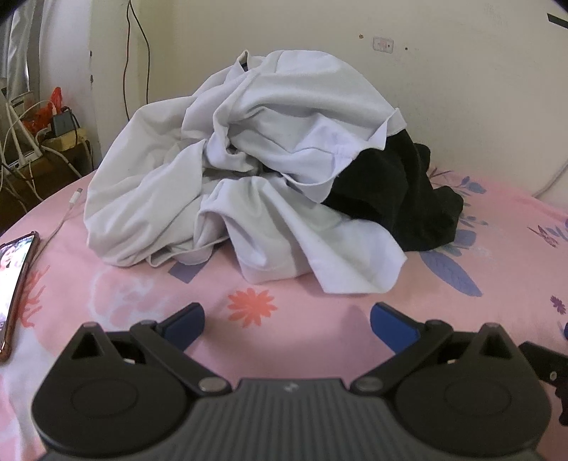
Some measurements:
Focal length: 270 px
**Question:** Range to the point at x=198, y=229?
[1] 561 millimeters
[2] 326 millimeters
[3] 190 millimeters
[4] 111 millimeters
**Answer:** 3

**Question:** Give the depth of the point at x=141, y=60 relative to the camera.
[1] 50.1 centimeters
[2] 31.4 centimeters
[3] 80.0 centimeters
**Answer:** 1

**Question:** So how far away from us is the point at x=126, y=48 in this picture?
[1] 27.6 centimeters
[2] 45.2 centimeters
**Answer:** 2

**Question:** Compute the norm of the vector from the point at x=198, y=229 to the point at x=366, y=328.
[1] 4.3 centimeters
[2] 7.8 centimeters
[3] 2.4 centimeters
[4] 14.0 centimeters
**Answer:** 4

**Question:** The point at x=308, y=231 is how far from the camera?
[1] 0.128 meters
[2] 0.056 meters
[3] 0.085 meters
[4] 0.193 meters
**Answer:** 4

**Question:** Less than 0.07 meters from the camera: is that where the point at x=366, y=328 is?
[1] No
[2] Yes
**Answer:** 1

